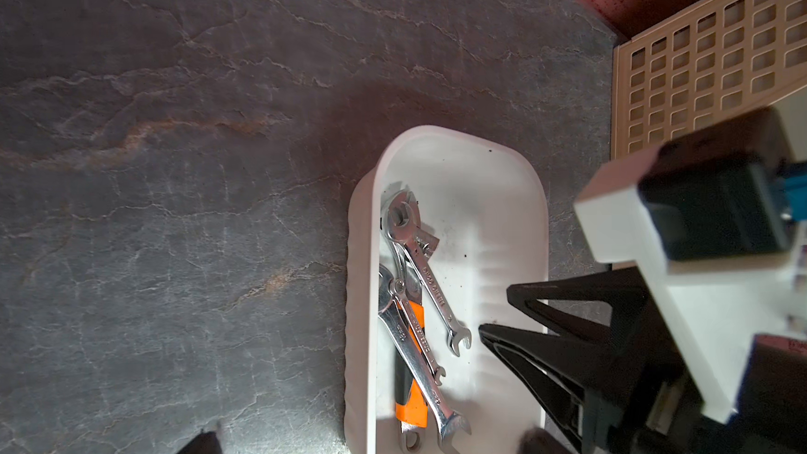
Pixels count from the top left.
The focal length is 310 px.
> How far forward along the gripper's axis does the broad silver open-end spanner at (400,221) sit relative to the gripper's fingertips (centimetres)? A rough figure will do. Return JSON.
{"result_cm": 17}
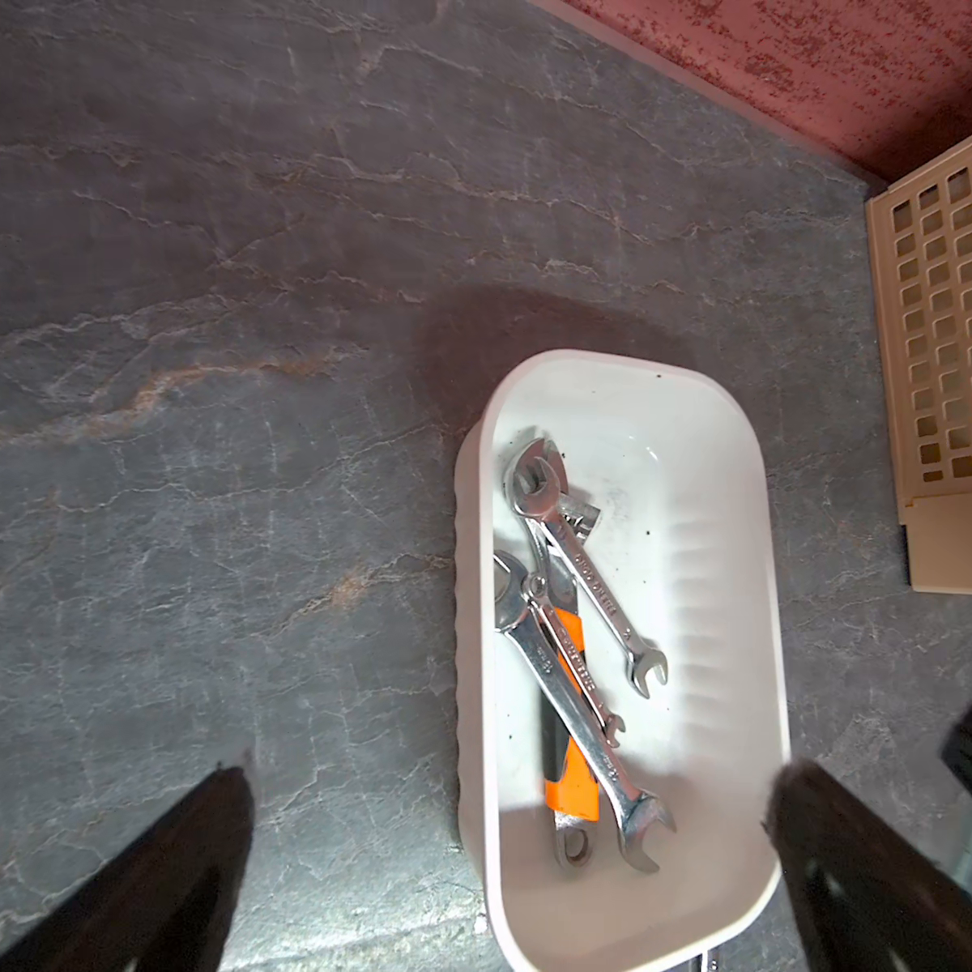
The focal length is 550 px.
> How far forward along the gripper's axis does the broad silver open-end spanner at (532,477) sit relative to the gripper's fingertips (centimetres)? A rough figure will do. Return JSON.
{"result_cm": 19}
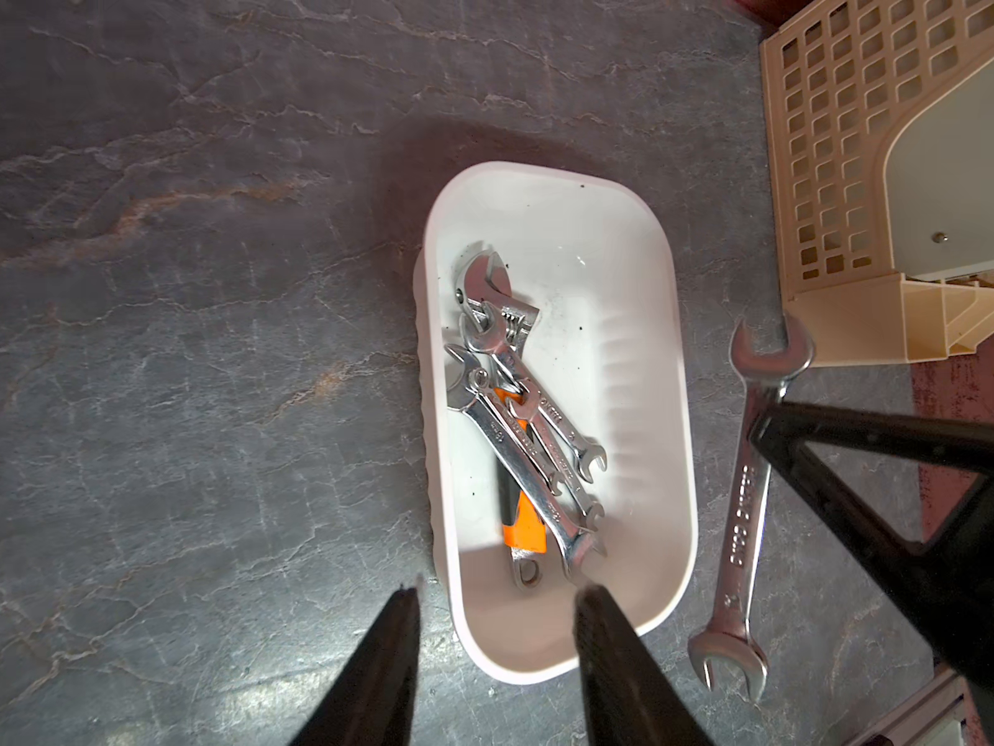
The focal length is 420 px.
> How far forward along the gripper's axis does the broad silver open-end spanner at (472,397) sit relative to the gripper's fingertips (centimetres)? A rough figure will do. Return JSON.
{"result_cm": 15}
